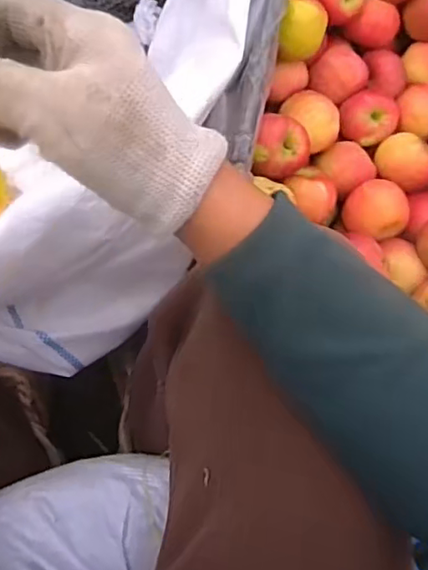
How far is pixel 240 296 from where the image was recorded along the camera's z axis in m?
0.260

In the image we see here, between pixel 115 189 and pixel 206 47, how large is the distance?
0.935 feet

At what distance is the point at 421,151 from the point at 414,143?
0.039ft

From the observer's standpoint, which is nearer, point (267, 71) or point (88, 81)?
point (88, 81)

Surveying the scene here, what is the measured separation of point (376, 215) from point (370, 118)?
113 millimetres

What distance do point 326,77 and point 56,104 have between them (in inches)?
19.92

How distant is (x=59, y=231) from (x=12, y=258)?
0.040 m

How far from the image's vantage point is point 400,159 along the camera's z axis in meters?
0.651

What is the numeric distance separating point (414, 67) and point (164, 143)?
1.905 ft

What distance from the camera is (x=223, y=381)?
0.337 metres

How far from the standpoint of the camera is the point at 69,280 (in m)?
0.493

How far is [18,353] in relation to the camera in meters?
0.518

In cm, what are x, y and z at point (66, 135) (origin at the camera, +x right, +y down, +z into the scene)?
(-5.5, -5.7, 20.9)

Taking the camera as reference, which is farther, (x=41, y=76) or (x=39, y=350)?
(x=39, y=350)

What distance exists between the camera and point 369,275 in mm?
261

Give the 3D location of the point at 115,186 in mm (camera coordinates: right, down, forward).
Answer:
(-39, -40, 224)

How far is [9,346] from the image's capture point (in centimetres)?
51.4

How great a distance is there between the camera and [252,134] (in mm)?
495

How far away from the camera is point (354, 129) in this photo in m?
0.657

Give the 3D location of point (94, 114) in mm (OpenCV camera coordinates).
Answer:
(-45, -65, 210)

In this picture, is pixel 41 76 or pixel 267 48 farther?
pixel 267 48
